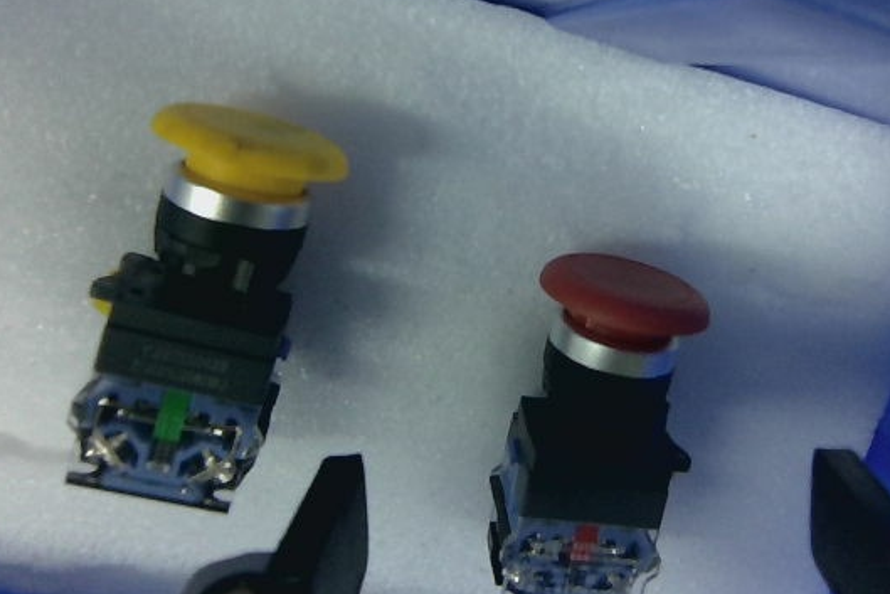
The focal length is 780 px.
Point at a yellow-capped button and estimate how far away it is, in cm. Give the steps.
Position in the image: (243, 152)
Opposite edges: (159, 136), (346, 174)
Apparent span = √((346 − 159)² + (174 − 136)²) = 191 px
Real span ≈ 3.6 cm
Depth = focal length × real span ÷ apparent span = 780 × 3.6 ÷ 191 = 14.7 cm
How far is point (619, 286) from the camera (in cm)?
17.4
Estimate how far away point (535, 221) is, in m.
0.186
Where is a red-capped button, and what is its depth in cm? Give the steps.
Position in the image: (625, 303)
Opposite edges: (540, 276), (701, 330)
Apparent span = √((701 − 540)² + (330 − 276)²) = 170 px
Real span ≈ 3.8 cm
Depth = focal length × real span ÷ apparent span = 780 × 3.8 ÷ 170 = 17.4 cm
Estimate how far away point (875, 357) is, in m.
0.208
